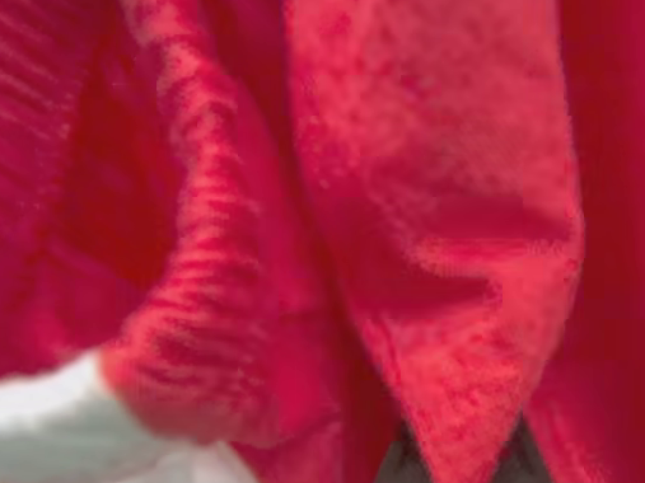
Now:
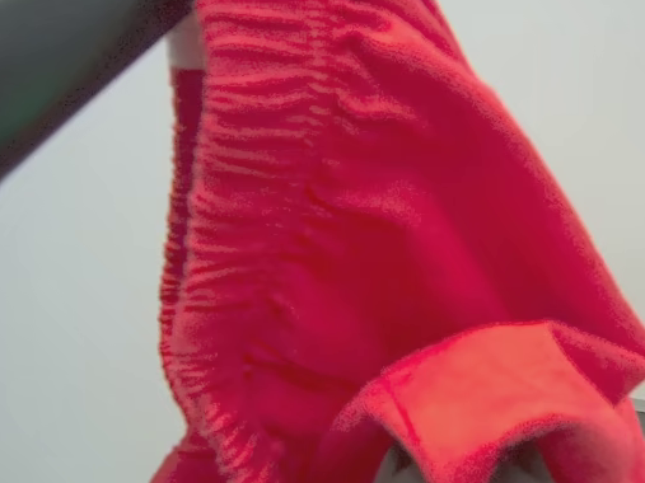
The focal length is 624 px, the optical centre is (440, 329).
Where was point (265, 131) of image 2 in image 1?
moved
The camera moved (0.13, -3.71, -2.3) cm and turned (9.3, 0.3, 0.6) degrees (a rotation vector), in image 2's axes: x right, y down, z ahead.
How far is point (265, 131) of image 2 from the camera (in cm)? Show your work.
Match in image 1: it moved, so can't triangulate
Estimated depth ≈ 9.6 cm
